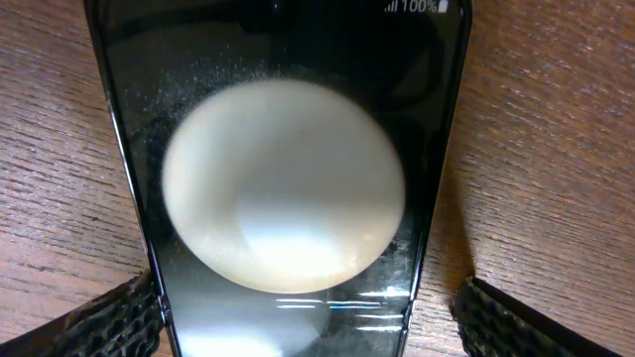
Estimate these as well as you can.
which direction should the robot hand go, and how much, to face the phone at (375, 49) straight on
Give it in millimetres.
right 13 / up 67
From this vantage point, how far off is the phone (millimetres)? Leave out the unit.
66
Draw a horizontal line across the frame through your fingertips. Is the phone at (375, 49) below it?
no
